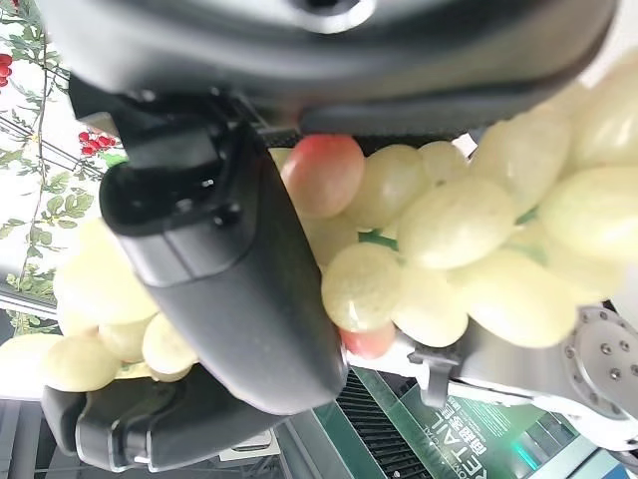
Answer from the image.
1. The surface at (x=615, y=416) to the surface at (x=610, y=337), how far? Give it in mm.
Approx. 43mm
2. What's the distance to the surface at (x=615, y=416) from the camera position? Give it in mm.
Approx. 161mm
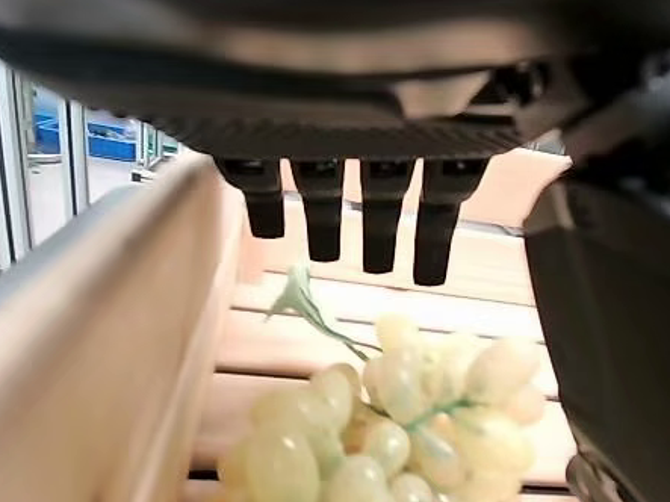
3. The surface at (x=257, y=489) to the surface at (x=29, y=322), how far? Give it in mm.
Approx. 87mm
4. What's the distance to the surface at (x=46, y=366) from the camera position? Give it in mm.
Approx. 61mm
